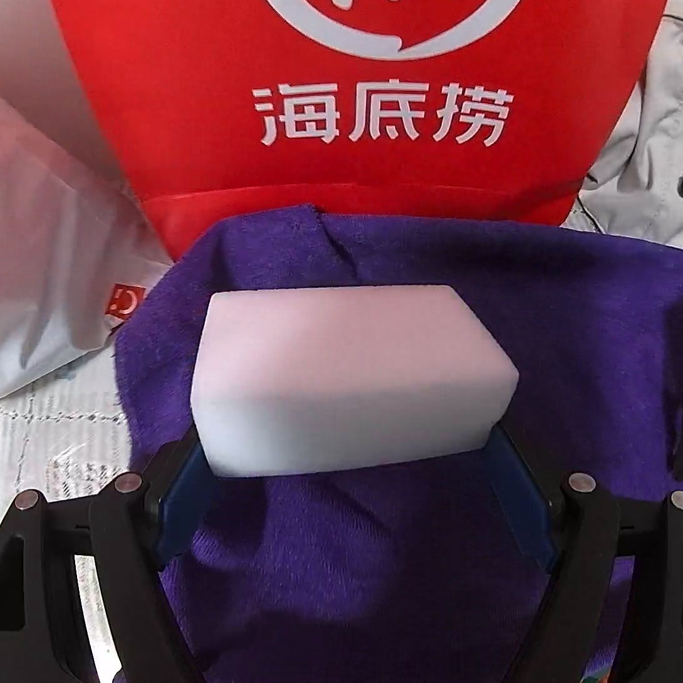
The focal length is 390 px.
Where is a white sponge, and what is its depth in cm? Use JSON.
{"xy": [330, 378], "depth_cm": 8.3}
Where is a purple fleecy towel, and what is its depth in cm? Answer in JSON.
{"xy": [393, 574], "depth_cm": 12.5}
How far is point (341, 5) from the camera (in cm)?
9.0
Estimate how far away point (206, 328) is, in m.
0.10
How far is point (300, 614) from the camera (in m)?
0.11
